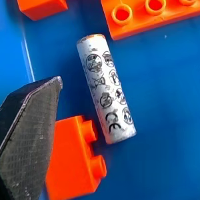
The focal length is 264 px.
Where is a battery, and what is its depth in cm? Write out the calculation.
Position in the image: (105, 87)
Edge pixels: (89, 35), (122, 140)
Size in pixels = √((122 - 89)² + (140 - 35)²) = 110 px
Real size ≈ 4.6 cm
Depth = focal length · real size / size in pixels = 264 · 4.6 / 110 = 11.0 cm
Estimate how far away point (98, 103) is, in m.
0.110
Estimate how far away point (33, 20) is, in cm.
12.7
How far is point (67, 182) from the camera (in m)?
0.101
